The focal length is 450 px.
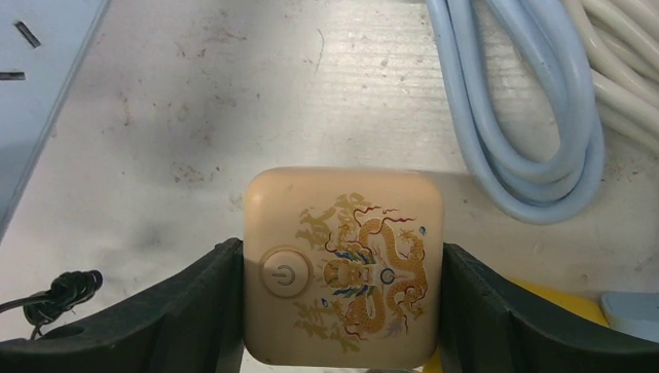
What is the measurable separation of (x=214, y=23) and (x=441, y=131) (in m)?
0.124

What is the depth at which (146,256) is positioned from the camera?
10.45 inches

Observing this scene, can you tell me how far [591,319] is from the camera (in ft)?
0.527

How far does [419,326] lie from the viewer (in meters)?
0.121

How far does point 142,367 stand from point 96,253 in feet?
0.790

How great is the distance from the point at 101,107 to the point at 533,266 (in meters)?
0.243

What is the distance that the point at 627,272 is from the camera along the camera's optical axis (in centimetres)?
16.7

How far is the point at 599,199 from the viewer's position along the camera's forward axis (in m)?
0.167

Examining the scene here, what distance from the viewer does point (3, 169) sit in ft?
0.469

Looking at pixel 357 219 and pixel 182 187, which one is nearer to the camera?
pixel 357 219

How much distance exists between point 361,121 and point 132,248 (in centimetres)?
16.2

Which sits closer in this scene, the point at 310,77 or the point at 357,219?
the point at 357,219

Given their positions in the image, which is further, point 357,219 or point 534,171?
point 534,171

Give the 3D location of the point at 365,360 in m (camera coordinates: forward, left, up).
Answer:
(0.121, -0.010, -0.048)

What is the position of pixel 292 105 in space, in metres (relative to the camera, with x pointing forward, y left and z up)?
(0.213, 0.017, 0.038)

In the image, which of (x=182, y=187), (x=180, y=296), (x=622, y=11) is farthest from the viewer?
(x=182, y=187)

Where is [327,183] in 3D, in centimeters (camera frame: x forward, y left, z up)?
(12.1, 0.0, 0.1)

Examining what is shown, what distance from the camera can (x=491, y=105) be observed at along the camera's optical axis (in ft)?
0.584

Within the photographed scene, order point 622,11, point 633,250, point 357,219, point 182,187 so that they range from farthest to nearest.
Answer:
point 182,187 > point 633,250 > point 622,11 > point 357,219

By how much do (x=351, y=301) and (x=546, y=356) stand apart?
0.213 ft

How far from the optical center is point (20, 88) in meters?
0.139

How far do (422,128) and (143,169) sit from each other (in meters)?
0.159

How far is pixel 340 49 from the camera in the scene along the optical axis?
0.200m
